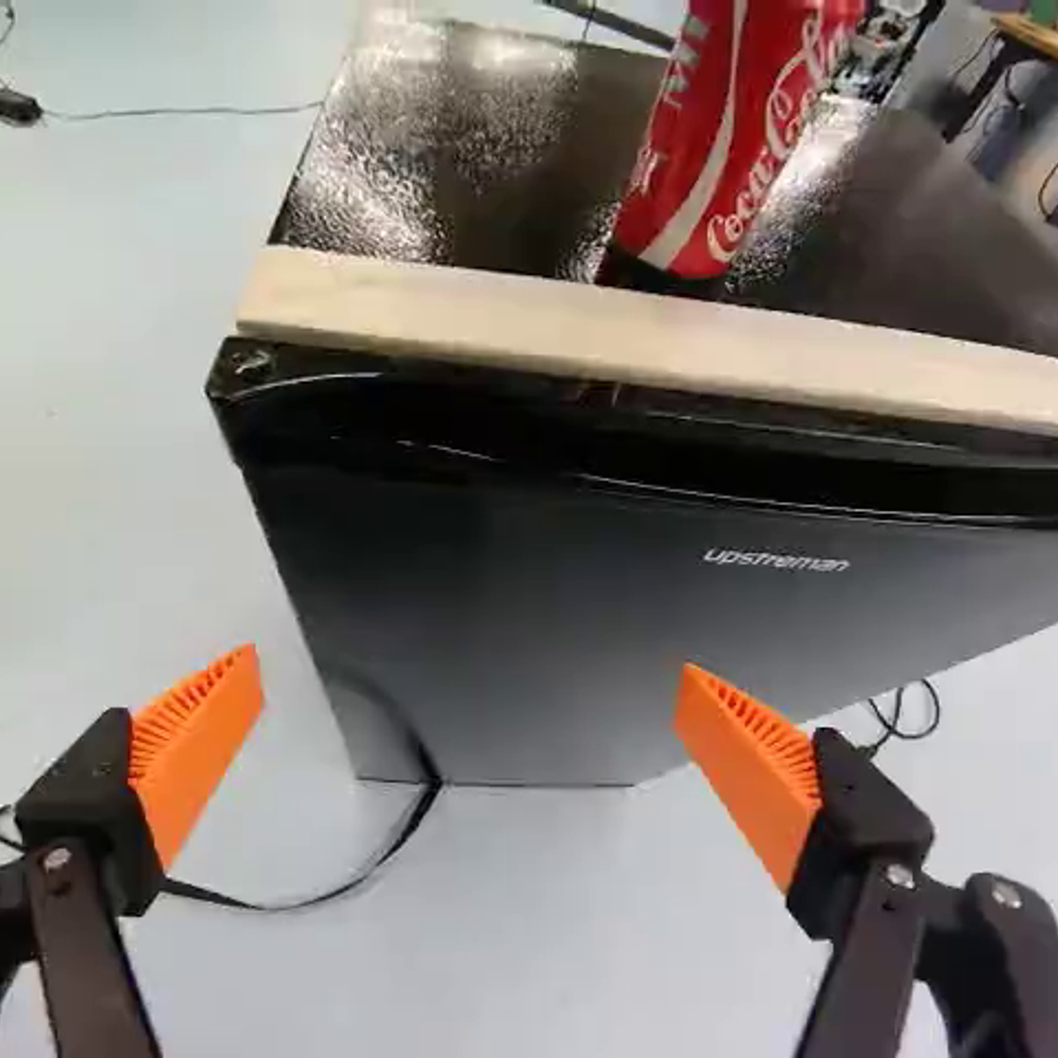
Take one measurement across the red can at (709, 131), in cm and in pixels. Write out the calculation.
Actual size ≈ 5.4 cm
Endpoints: (654, 112), (787, 158)
Size in the image = √((787 − 654)² + (158 − 112)²) = 141 px
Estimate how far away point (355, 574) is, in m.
0.269
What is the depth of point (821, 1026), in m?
0.079
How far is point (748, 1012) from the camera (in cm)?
75.8
